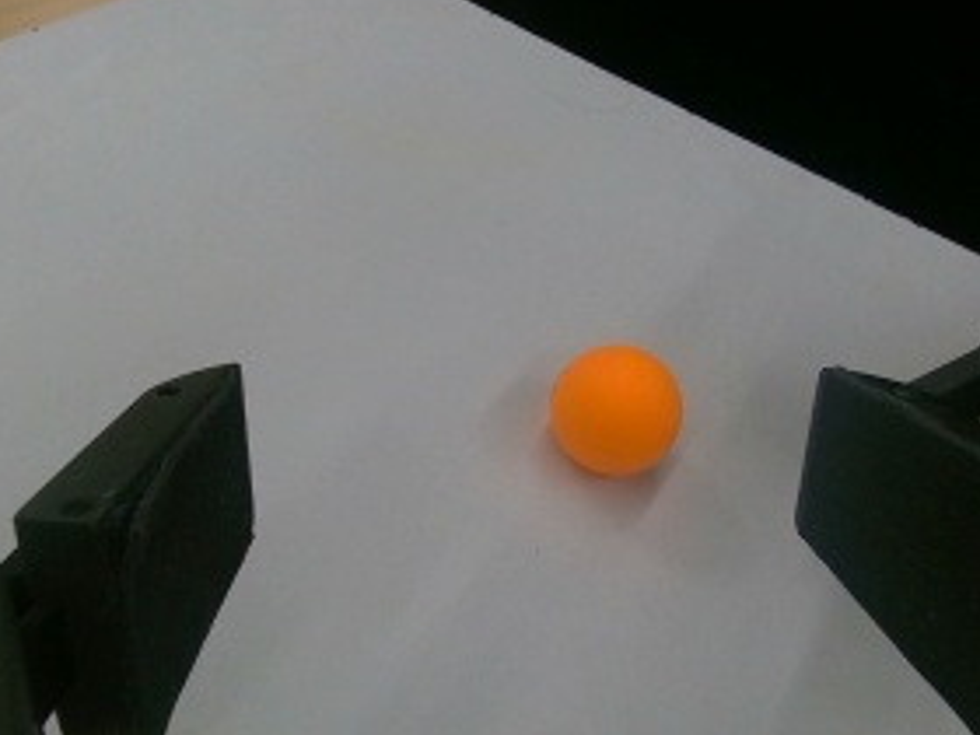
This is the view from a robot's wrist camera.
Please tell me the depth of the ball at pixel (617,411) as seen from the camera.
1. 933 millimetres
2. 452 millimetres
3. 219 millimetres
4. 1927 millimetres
3.
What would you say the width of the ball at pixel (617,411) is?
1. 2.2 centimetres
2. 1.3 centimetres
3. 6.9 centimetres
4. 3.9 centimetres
4.
